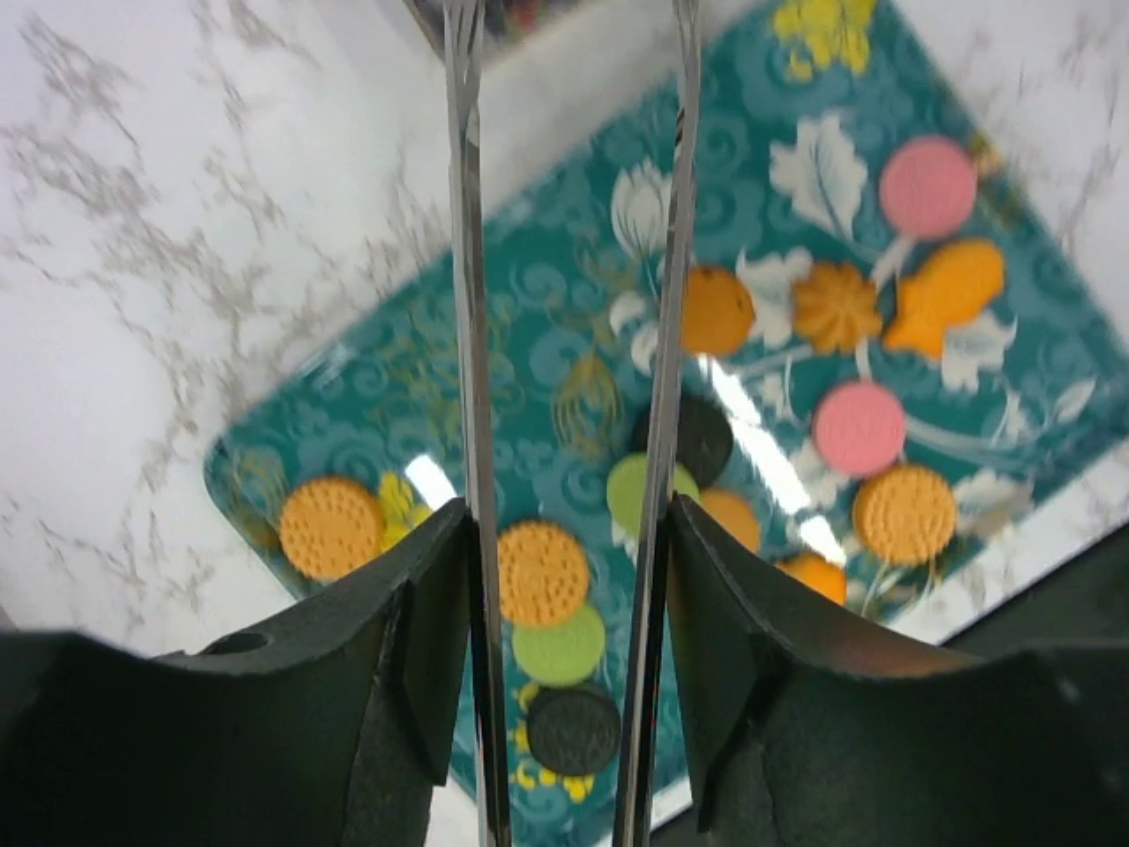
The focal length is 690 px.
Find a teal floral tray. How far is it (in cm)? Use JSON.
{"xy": [817, 87], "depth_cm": 31.6}
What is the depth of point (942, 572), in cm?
33.0
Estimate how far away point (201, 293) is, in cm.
31.9
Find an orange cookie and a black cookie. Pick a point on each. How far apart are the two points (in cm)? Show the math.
Orange cookie: pixel (330, 524), depth ≈ 31.6 cm
Black cookie: pixel (570, 722), depth ≈ 32.8 cm
Gap in the image plane ≈ 14.6 cm
Depth gap = 32.8 - 31.6 = 1.2 cm
Distance = sqrt(gap in the image plane^2 + depth gap^2) = sqrt(14.6^2 + 1.2^2) = 14.6 cm
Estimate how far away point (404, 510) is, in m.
0.328
